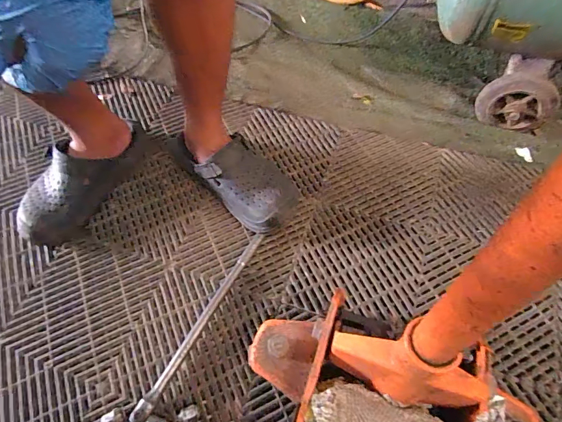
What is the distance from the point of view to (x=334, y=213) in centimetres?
66.6

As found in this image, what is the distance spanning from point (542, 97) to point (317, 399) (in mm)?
672

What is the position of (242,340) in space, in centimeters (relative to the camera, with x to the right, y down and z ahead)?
(-5.9, 19.8, 55.9)

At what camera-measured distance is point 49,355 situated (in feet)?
1.80

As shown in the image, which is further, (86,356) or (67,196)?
(67,196)

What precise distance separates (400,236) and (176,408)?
1.436 feet

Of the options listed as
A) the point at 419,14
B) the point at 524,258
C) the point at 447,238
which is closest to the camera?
the point at 524,258

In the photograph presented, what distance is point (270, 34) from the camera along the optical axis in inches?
37.67

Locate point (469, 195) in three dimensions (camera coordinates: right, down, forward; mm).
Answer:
(347, -28, 669)

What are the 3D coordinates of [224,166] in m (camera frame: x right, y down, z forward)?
(-0.096, -0.076, 0.630)

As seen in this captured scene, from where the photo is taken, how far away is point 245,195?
0.62 meters

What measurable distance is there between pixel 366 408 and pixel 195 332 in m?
0.29

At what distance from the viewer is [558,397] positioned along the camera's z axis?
490 millimetres

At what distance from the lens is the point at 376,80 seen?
0.85 meters

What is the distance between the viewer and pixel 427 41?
0.89 metres

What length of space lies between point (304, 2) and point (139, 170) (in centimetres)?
66.5

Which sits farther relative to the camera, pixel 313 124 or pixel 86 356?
pixel 313 124

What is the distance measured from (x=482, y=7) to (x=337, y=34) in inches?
17.17

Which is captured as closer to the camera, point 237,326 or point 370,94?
point 237,326

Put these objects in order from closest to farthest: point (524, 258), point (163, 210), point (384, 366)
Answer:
point (524, 258), point (384, 366), point (163, 210)

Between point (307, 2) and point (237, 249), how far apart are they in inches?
29.92

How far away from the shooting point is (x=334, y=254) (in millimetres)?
622

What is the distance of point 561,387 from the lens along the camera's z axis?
49.6cm
